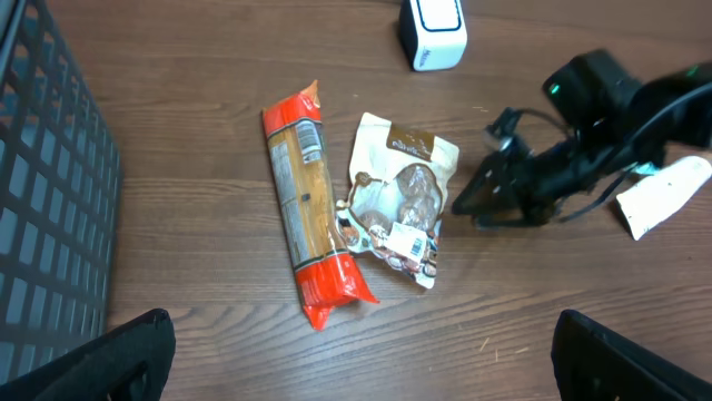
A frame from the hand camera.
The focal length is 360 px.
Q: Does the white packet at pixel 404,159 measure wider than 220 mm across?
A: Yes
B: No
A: B
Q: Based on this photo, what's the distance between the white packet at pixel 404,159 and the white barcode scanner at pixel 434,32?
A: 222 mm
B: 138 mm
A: A
